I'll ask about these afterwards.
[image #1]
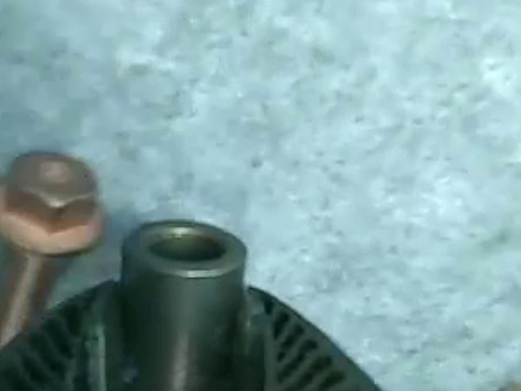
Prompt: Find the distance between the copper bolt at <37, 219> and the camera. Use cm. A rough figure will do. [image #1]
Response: 12

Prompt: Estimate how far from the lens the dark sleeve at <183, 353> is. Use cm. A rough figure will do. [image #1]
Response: 11

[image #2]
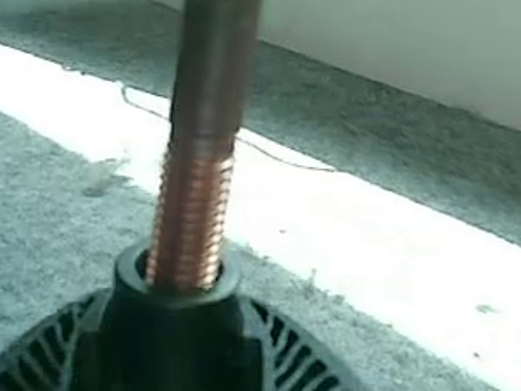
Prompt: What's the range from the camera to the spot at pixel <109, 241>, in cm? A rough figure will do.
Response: 35

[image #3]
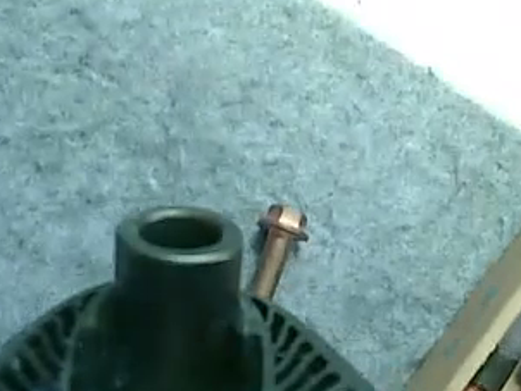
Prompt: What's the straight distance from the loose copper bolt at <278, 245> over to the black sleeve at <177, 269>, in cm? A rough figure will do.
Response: 19

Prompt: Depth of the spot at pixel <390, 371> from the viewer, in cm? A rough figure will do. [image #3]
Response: 30

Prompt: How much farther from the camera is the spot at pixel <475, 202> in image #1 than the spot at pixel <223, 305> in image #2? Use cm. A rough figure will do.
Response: 2

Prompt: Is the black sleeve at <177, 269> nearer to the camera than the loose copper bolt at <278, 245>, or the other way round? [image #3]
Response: black sleeve

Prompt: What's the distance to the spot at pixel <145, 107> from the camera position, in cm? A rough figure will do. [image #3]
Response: 32

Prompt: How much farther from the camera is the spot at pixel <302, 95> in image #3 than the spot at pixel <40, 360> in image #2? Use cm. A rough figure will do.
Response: 22

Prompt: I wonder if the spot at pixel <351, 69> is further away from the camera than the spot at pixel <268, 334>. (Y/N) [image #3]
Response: Y.

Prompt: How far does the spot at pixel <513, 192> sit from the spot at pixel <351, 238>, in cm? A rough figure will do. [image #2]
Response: 11

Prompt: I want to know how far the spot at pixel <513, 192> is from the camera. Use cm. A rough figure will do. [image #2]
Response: 42

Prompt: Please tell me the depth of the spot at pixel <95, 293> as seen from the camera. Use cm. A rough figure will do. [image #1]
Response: 12

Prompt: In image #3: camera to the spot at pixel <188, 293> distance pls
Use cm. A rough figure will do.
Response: 11

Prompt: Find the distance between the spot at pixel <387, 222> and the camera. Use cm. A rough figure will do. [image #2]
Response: 39

